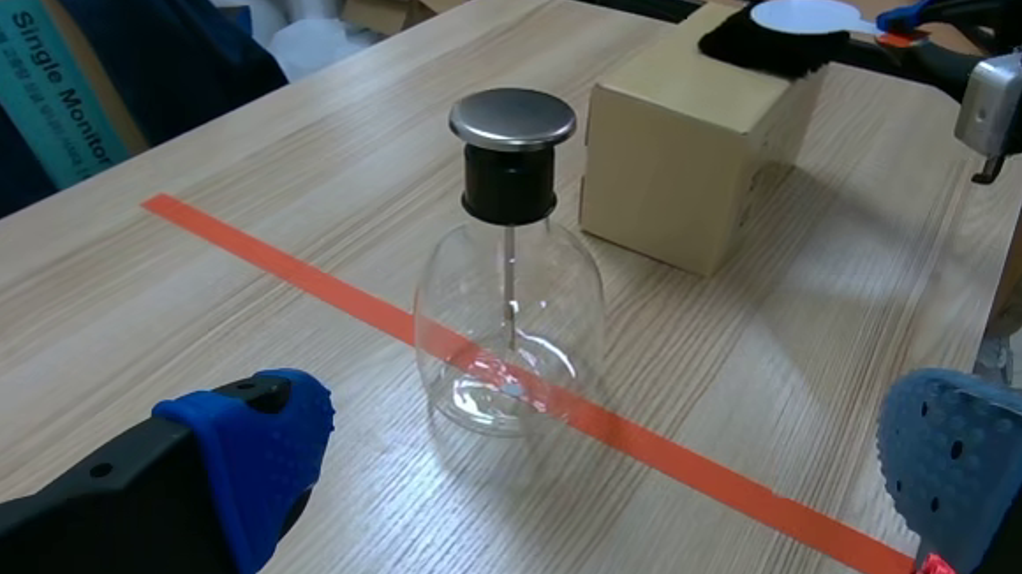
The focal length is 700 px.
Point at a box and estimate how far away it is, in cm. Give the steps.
Pixel: (693, 136)
Endpoints: (613, 241), (733, 67)
Size in the image = √((733 − 613)² + (241 − 67)²) = 211 px
True size ≈ 12.7 cm
Distance = focal length × true size / size in the image = 700 × 12.7 / 211 = 42.1 cm
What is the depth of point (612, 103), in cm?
40.0
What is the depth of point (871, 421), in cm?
36.3
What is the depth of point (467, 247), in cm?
29.8
